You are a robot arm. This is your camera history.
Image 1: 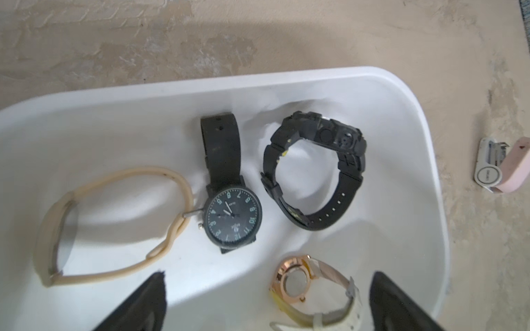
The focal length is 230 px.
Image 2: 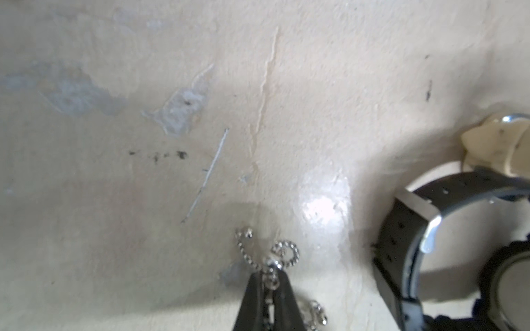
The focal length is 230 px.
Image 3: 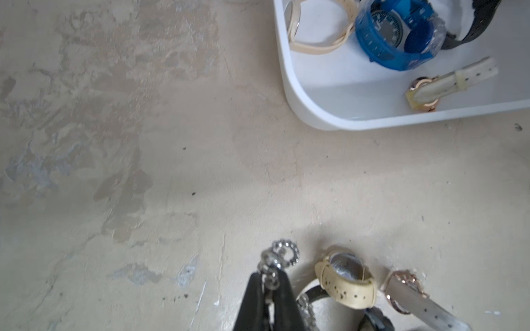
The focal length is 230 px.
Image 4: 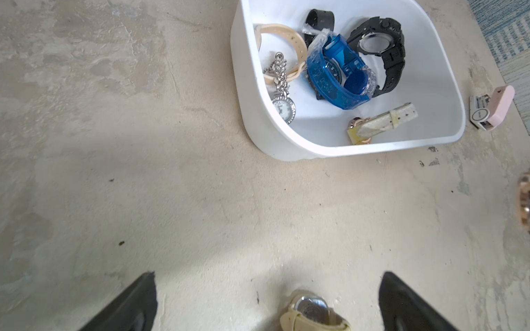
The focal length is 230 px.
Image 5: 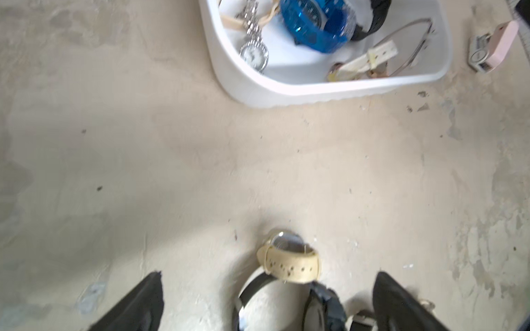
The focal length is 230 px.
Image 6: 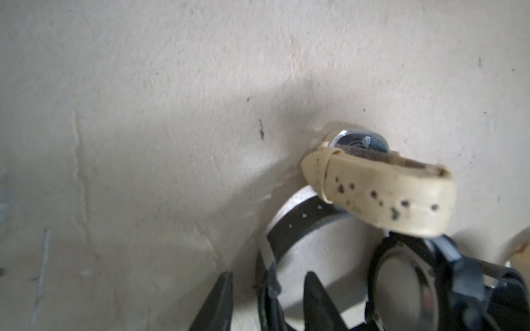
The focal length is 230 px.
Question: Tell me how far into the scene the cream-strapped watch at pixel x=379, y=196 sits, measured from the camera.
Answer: 6.0 cm or so.

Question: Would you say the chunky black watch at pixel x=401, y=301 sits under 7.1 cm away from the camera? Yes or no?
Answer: no

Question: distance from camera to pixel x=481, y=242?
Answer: About 14.2 cm.

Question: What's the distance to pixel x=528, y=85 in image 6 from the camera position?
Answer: Around 13.0 cm.

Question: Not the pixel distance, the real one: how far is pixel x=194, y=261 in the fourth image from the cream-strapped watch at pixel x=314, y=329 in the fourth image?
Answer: Around 8.7 cm.

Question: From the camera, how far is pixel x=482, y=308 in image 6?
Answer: About 7.5 cm.

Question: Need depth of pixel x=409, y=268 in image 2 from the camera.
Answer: 8.4 cm or so.

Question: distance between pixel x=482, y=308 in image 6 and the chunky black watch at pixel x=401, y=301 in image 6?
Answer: Best guess: 2.6 cm.

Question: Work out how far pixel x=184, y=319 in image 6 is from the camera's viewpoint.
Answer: Roughly 10.2 cm.

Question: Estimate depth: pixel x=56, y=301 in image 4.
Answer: It's 13.5 cm away.

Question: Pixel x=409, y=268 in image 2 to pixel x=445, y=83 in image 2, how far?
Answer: The distance is about 6.9 cm.

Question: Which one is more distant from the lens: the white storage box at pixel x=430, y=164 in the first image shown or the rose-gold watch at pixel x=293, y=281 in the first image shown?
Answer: That would be the rose-gold watch.

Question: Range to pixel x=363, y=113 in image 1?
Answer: Close to 17.9 cm.

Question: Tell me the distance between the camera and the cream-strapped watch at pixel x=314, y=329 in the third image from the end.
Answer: Roughly 14.5 cm.

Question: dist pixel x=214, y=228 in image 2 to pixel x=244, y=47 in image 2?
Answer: Around 6.7 cm.

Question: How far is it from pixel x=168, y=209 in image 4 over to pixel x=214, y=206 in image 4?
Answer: Estimated: 3.2 cm.

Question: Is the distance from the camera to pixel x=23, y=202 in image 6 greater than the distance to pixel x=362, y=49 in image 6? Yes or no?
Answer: no

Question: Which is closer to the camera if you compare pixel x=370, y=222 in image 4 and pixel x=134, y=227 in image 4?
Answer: Pixel x=134, y=227 in image 4 sits closer.

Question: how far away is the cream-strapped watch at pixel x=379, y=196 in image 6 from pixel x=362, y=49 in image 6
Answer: About 7.0 cm, straight-line.

